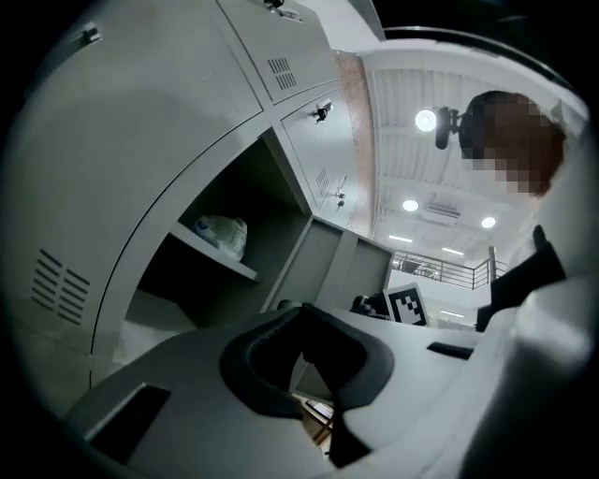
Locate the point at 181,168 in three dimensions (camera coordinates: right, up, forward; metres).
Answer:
(-0.136, 0.079, 0.122)

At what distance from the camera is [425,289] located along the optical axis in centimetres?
350.7

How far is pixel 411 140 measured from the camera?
2612 mm

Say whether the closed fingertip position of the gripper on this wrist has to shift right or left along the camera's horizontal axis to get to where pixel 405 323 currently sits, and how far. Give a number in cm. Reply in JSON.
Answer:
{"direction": "right", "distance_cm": 11.3}

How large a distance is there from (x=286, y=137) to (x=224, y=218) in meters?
0.241

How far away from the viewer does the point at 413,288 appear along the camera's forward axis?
15.2 centimetres

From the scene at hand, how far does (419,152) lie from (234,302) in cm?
474.6

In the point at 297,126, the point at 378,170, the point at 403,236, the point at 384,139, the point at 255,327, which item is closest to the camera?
the point at 255,327

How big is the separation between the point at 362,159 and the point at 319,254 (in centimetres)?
280.8

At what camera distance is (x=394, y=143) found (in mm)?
2975

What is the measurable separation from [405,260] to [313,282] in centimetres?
542.1

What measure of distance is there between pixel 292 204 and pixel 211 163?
0.820 feet

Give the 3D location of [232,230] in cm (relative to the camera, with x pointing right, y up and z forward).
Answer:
(-16.2, 1.8, 31.5)

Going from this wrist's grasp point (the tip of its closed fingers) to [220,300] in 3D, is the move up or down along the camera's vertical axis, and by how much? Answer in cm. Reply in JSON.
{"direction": "down", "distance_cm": 12.2}

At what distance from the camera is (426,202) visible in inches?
142.52

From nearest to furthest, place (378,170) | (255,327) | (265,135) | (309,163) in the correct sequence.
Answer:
(255,327)
(265,135)
(309,163)
(378,170)

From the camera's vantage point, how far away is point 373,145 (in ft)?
10.589

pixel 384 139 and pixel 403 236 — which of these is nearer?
pixel 384 139

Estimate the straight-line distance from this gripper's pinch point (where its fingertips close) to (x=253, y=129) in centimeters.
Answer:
24.9

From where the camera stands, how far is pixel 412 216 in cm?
441.8

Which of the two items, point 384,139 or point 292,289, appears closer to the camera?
point 292,289

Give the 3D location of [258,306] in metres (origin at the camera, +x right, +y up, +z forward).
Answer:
(-0.098, -0.160, 0.306)

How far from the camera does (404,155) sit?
307.8 cm

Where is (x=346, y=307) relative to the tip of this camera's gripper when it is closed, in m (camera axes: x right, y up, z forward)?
(0.102, -0.112, 0.199)

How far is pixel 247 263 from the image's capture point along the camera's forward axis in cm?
38.1

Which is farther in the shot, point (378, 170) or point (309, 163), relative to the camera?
point (378, 170)

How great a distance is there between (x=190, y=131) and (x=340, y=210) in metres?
0.556
